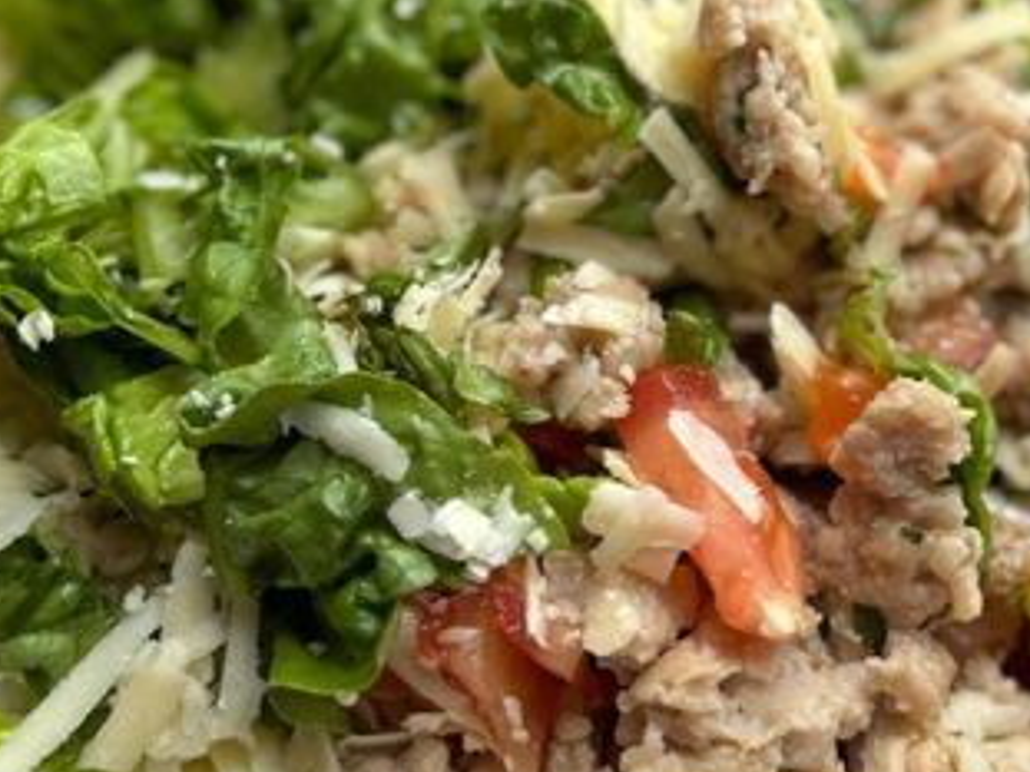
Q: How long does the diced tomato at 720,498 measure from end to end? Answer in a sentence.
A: That's around 1.3 in.
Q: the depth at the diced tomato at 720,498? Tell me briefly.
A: Close to 14.6 in.
